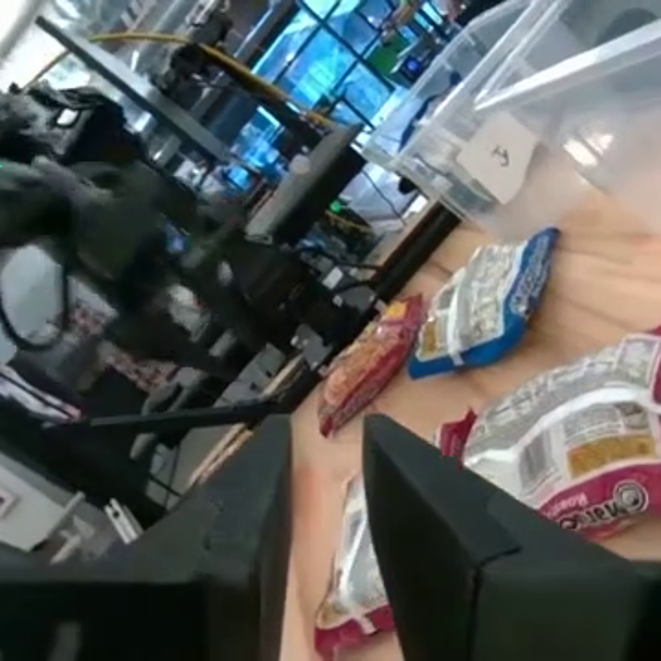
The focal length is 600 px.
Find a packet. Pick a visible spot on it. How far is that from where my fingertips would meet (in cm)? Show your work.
Where the fingertips would meet: pixel (335, 437), depth: about 10.9 cm
Packet: pixel (364, 368), depth: about 59.1 cm
Ahead = object depth - fingertip depth = 59.1 - 10.9 = 48.2 cm
Right of the fingertips: about 7.6 cm
Down from the fingertips: about 1.4 cm
Total distance = sqrt(ahead^2 + right^2 + down^2) = sqrt(48.2^2 + 7.6^2 + 1.4^2) = 48.8 cm
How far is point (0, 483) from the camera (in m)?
4.422
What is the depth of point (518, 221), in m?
0.523
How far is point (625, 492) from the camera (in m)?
0.265
